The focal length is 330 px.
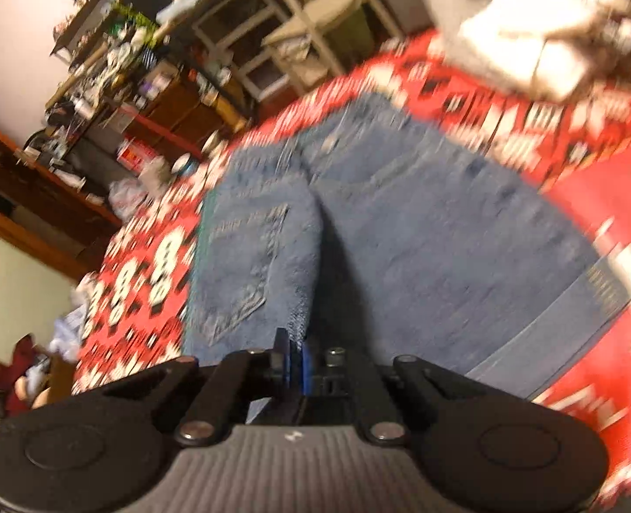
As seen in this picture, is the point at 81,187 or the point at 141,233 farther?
the point at 81,187

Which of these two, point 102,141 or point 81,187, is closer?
point 81,187

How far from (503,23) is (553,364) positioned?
293mm

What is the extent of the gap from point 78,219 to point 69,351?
161.4 centimetres

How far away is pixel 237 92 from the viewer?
1586mm

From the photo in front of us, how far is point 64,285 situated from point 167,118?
1133 mm

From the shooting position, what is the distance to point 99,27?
121.5 cm

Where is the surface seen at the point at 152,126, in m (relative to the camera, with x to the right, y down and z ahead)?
(-0.886, -0.720, 1.523)

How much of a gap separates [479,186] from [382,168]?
0.279ft

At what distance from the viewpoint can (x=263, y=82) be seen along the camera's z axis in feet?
5.684

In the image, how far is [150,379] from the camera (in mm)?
71

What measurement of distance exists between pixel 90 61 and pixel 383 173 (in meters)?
2.064

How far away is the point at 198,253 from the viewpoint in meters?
0.389

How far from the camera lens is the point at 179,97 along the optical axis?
58.79 inches

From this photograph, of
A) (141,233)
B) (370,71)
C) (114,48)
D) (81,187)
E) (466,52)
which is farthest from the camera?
(81,187)

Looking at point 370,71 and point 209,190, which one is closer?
point 370,71

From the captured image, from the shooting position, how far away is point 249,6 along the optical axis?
53.45 inches

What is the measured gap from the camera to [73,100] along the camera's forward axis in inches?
54.72

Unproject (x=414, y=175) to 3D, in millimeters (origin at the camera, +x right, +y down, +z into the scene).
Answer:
(80, -64, 247)

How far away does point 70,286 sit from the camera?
4.862ft

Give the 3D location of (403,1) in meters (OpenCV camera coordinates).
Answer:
(0.441, -1.197, 1.146)

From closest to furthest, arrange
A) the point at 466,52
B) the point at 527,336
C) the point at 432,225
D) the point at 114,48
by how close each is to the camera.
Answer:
the point at 527,336 < the point at 432,225 < the point at 466,52 < the point at 114,48

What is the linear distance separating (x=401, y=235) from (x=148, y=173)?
193.5 centimetres
